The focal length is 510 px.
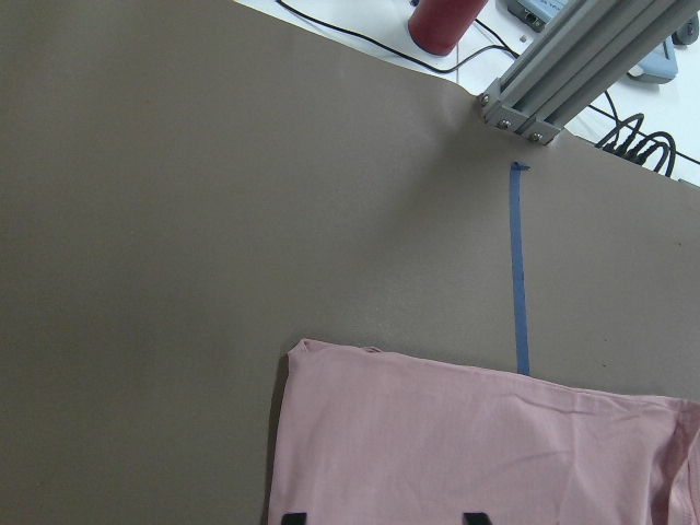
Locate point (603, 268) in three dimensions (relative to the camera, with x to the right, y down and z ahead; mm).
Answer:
(204, 2, 410)

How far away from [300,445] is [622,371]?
9.91 inches

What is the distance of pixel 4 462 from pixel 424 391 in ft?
0.704

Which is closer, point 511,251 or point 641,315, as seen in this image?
point 511,251

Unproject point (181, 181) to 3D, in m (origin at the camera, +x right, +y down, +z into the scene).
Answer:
(-0.101, -0.050, 0.303)

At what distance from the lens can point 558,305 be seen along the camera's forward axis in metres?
0.376

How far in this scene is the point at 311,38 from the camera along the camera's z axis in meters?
0.389

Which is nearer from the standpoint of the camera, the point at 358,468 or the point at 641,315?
the point at 358,468

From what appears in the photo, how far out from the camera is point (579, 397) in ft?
1.146

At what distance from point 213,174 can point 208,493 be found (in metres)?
0.180

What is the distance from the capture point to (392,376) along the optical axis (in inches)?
11.94

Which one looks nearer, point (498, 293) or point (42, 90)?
point (42, 90)

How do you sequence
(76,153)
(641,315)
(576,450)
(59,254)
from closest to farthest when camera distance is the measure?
(59,254) → (76,153) → (576,450) → (641,315)

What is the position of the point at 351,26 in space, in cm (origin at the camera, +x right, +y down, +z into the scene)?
(0.1, -26.5, 56.5)

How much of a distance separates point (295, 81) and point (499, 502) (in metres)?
0.307

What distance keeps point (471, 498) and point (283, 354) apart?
0.137 meters

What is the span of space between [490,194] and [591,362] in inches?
5.67

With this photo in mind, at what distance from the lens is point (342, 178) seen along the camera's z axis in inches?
13.71

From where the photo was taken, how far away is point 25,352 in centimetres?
23.9

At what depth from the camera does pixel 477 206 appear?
385 mm

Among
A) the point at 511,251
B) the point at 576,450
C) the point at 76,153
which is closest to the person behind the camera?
the point at 76,153

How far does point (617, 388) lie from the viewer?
366mm

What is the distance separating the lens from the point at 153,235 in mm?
284
